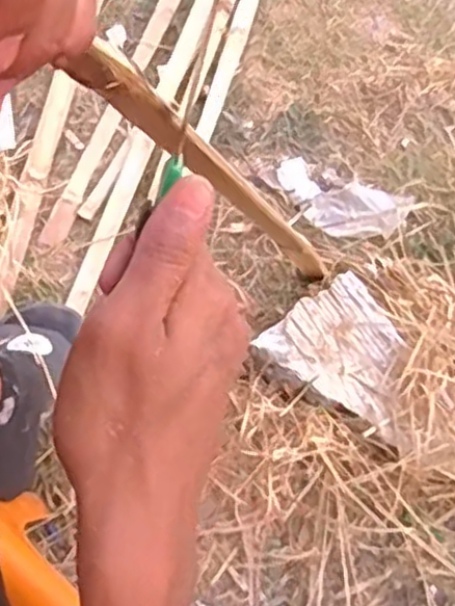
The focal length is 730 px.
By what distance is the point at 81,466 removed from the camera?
23.3 centimetres

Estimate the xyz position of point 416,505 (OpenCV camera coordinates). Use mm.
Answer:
(180, 194, 726)

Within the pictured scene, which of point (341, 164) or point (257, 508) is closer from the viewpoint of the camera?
point (257, 508)

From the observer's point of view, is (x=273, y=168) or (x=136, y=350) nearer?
(x=136, y=350)

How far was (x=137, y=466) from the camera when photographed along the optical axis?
23.5cm

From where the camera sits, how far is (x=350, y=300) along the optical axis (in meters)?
0.76

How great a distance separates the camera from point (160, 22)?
37.11 inches

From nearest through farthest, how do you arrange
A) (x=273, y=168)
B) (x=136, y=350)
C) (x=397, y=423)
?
1. (x=136, y=350)
2. (x=397, y=423)
3. (x=273, y=168)

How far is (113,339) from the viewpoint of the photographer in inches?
9.12

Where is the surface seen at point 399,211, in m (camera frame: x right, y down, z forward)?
(0.194, -0.104, 0.833)

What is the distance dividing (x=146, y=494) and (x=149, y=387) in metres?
0.04

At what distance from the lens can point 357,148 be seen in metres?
0.90

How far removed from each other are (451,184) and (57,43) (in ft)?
2.53

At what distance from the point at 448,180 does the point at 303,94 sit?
8.18 inches

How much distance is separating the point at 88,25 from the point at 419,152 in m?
0.77

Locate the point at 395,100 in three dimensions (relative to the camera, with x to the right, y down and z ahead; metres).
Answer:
(0.212, -0.257, 0.924)

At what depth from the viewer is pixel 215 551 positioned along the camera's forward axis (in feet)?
2.32

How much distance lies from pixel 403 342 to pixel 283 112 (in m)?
0.34

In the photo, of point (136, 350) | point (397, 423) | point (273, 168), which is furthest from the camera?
point (273, 168)

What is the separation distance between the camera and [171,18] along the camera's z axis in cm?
94.3

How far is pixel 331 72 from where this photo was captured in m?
0.93

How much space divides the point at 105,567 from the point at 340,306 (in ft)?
1.80

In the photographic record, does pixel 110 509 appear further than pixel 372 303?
No
